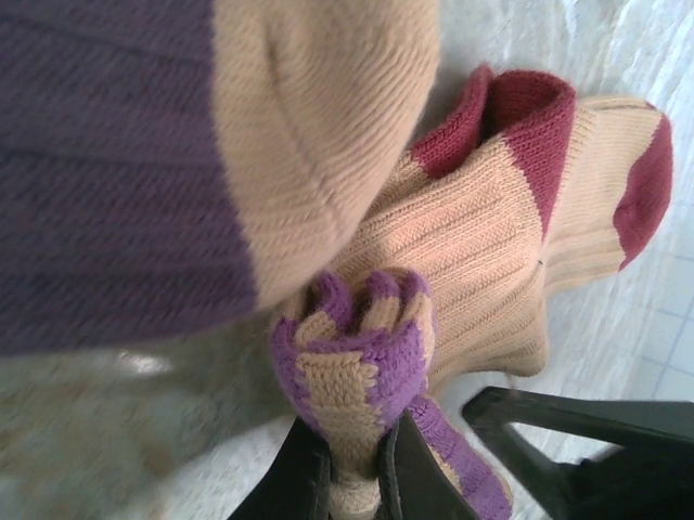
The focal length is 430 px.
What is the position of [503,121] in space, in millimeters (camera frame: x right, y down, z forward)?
(38, -34, 102)

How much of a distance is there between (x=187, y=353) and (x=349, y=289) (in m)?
0.033

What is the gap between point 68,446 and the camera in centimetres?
6.8

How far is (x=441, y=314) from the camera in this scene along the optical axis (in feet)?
0.345

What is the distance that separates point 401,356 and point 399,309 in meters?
0.011

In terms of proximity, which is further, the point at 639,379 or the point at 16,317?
the point at 639,379

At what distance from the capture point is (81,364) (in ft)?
0.215

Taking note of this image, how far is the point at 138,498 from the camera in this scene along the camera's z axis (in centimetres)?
7.9

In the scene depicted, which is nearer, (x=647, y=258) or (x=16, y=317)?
(x=16, y=317)

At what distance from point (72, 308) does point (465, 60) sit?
0.107 m

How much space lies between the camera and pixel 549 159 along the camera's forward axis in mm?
94

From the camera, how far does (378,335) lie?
7.1 cm

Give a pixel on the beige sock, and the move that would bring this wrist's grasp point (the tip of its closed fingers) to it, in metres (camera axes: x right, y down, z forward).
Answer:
(488, 249), offset (0.032, -0.036, 0.005)

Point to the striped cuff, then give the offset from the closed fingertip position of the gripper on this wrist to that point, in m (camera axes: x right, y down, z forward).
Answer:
(352, 347), offset (0.000, -0.019, -0.026)

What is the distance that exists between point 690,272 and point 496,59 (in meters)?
0.528

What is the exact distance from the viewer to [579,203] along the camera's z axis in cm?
15.9

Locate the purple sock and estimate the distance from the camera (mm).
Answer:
(110,163), 49 mm

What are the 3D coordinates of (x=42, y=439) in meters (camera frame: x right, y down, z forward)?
(-0.047, 0.027, 0.065)

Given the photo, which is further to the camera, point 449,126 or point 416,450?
point 449,126

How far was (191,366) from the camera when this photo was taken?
0.260 ft
